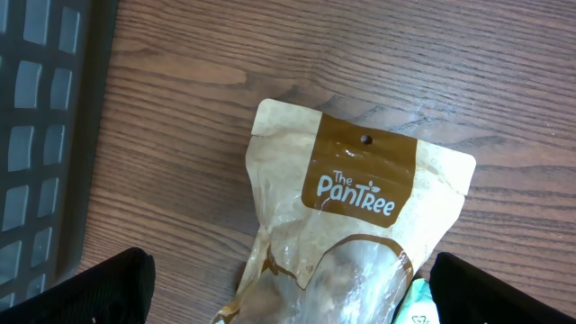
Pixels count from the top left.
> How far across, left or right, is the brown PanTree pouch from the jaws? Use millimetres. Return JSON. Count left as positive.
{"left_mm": -45}
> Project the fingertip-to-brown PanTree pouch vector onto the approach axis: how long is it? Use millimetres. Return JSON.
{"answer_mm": 86}
